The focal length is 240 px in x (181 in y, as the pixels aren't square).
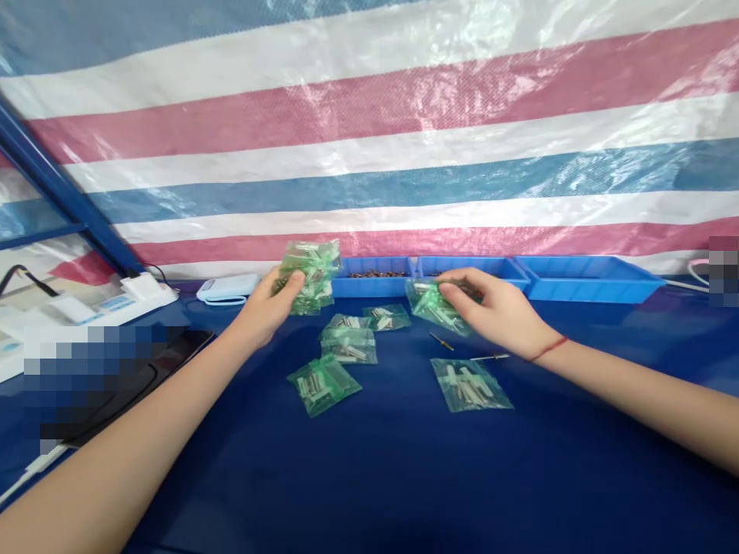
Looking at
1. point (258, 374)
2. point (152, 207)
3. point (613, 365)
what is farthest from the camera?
point (152, 207)

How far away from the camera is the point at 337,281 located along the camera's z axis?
385 millimetres

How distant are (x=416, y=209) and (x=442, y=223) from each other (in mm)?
59

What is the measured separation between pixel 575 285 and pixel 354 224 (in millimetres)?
358

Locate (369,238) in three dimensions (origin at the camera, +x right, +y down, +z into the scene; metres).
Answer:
(-0.002, -0.098, 0.462)

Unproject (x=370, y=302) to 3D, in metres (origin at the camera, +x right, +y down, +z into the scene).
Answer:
(-0.001, 0.054, 0.386)

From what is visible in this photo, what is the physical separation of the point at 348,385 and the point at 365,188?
36.7 centimetres

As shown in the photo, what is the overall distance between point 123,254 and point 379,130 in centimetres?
56.5

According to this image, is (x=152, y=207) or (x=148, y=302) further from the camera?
(x=152, y=207)

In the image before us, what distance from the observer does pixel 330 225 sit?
1.495 feet

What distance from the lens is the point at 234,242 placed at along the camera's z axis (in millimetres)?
488

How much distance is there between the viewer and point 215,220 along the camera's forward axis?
1.511ft

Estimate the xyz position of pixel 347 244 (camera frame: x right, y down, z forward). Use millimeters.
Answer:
(-46, -85, 476)

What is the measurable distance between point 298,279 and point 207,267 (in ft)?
1.135

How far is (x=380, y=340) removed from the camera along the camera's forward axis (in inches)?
11.89

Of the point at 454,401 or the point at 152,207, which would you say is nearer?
the point at 454,401

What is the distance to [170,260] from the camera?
50.3 cm

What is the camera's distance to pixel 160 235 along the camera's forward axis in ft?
1.491

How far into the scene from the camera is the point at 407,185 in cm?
38.1

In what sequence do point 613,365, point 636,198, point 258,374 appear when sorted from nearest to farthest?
point 613,365 → point 258,374 → point 636,198

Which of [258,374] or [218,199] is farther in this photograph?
[218,199]

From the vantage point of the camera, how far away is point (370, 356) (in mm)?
282

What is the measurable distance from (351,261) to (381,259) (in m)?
0.056
